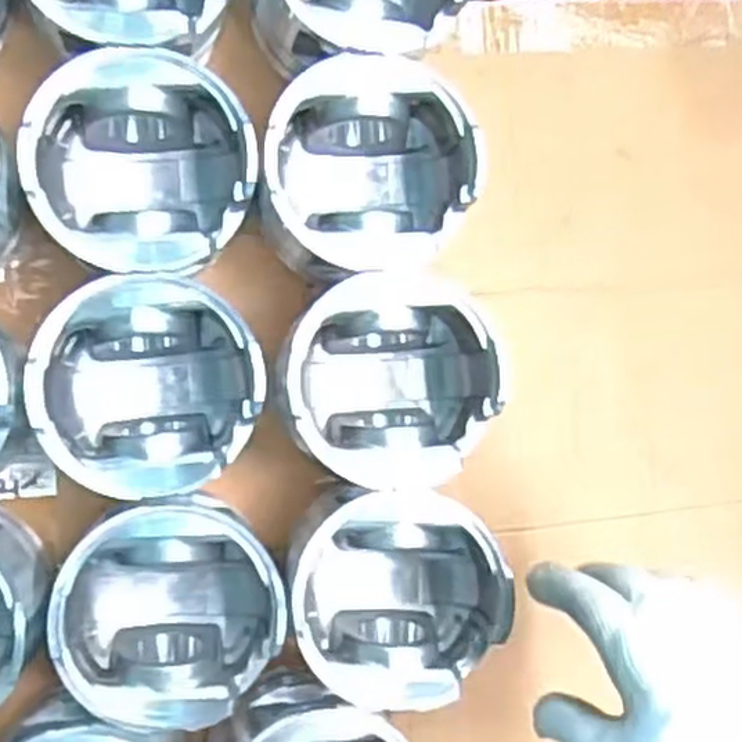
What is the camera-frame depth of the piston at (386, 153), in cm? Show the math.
Edges: (340, 53), (340, 279)
Physical span parallel to the image plane ~ 12.3 cm
Apparent span = 279 - 53 = 226 px
Focal length ~ 960 px
Distance = focal length * physical span / apparent span = 960 * 12.3 / 226 = 52.2 cm
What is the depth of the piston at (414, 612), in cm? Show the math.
Edges: (288, 598), (515, 598)
Physical span parallel to the image plane ~ 12.3 cm
Apparent span = 515 - 288 = 227 px
Distance = focal length * physical span / apparent span = 960 * 12.3 / 227 = 52.0 cm
